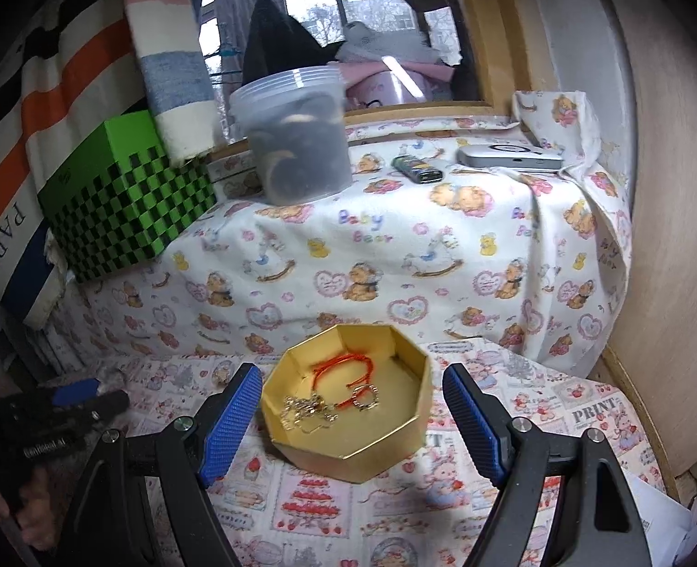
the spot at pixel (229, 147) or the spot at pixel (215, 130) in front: spot at pixel (215, 130)
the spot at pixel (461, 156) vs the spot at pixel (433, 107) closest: spot at pixel (461, 156)
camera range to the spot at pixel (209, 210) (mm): 282
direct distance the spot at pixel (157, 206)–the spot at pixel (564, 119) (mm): 389
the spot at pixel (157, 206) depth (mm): 204
